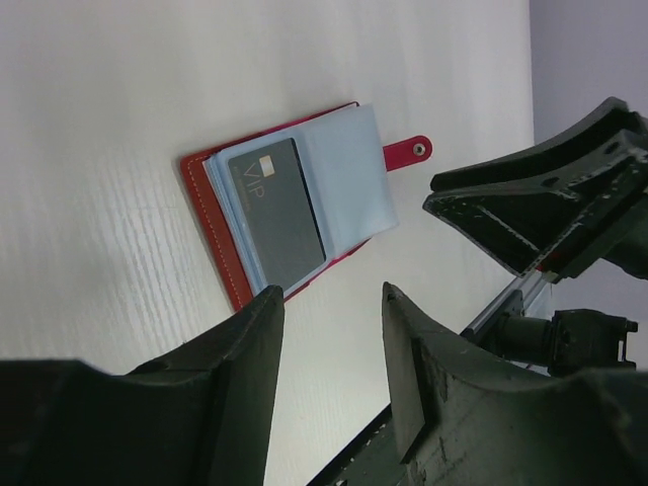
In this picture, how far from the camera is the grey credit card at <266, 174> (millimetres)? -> 232
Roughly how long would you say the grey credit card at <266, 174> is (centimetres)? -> 8.5
